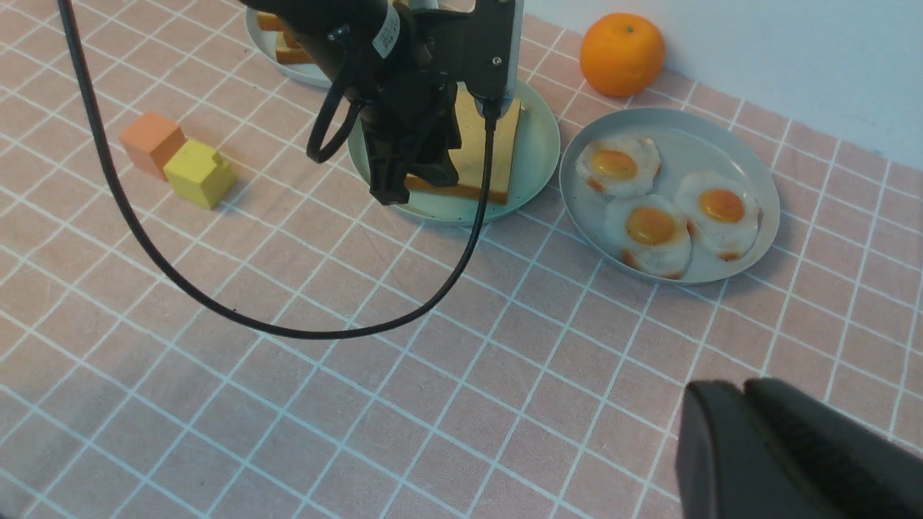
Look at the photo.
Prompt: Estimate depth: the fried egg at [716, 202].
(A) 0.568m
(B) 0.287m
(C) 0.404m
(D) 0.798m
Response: A

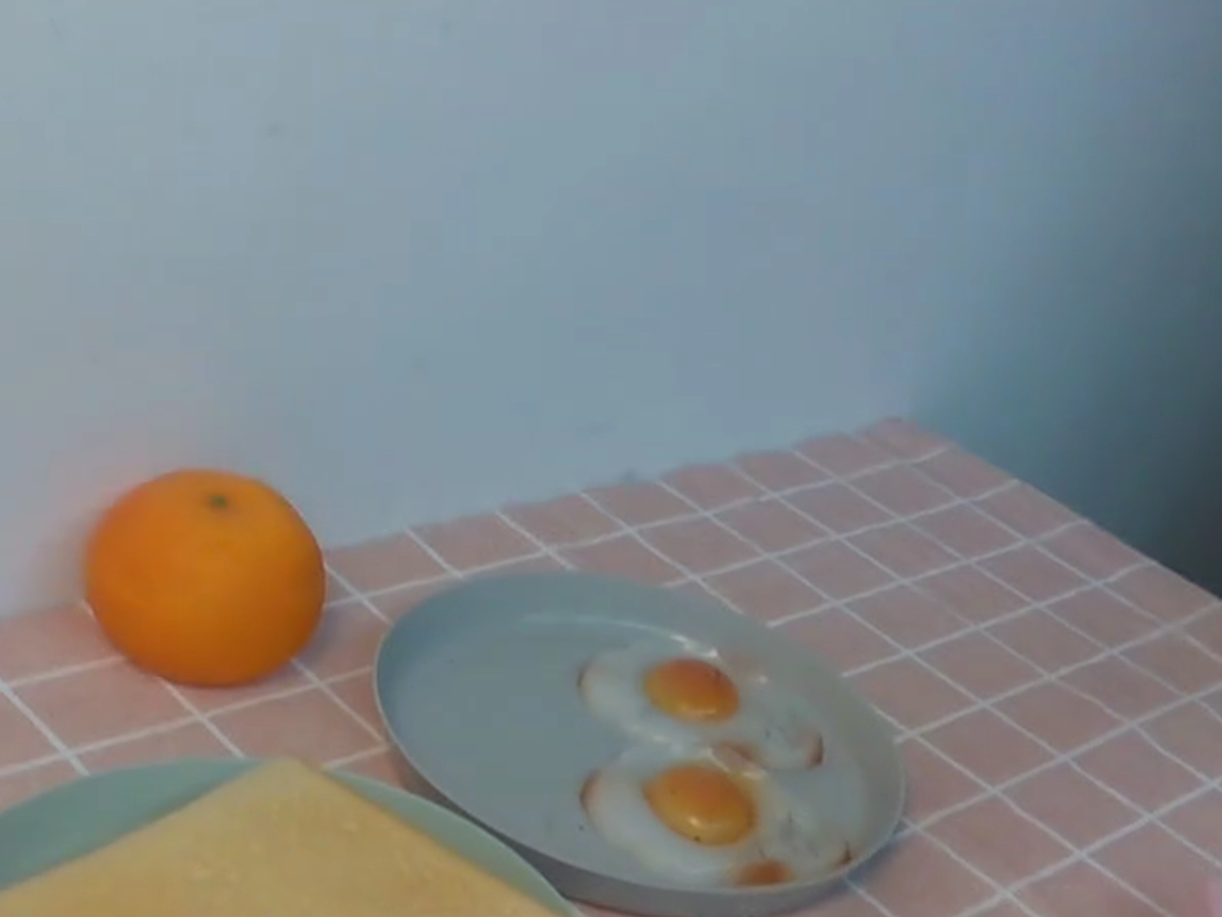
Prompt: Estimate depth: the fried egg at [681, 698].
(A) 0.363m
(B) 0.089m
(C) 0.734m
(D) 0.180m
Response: C

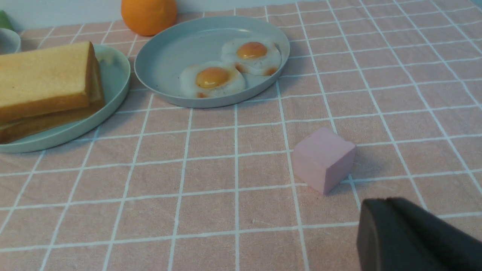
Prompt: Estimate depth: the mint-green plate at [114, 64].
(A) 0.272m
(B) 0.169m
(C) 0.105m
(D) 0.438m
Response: D

